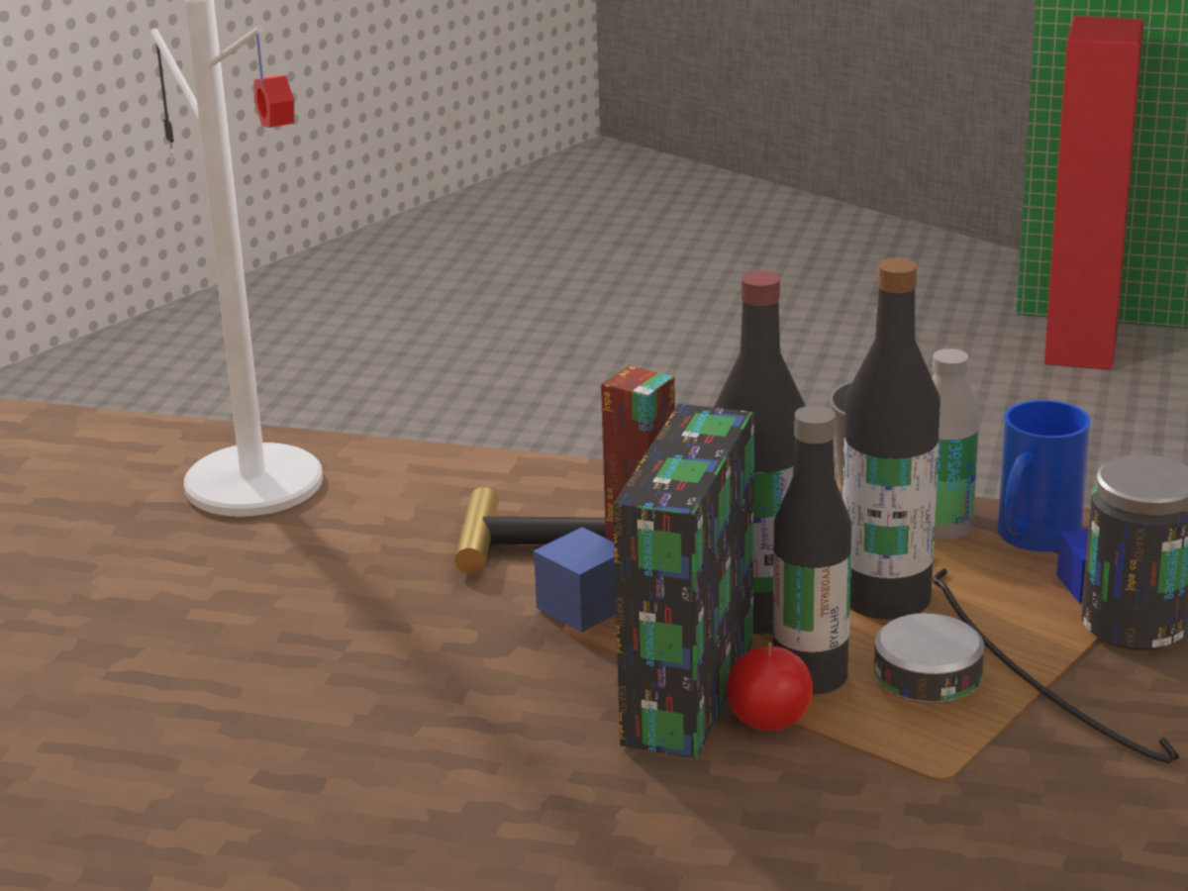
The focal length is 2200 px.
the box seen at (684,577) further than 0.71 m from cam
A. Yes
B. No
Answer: A
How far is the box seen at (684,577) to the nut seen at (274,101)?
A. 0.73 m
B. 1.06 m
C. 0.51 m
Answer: C
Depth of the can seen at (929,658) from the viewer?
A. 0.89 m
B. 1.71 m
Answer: B
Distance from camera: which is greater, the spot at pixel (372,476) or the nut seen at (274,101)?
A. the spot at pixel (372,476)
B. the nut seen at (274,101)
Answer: A
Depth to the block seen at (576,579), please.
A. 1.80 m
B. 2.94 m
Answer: A
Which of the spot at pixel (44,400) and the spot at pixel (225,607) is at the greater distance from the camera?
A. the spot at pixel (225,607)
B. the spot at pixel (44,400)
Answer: B
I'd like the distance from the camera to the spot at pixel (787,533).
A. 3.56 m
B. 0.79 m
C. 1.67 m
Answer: C
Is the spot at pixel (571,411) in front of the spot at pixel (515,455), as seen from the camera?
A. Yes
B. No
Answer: B
